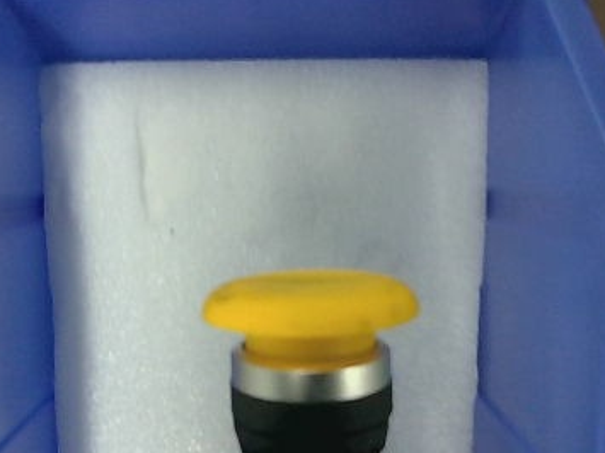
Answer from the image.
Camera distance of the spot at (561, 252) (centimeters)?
23.4 centimeters or so.
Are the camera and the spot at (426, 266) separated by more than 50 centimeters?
No.
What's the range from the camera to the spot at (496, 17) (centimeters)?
28.2 centimeters, roughly.
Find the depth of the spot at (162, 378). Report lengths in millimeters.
Approximately 308 millimeters.
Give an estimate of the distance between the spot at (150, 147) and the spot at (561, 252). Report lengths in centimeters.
Roughly 15.4 centimeters.
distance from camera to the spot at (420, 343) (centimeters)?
It's 31.1 centimeters away.
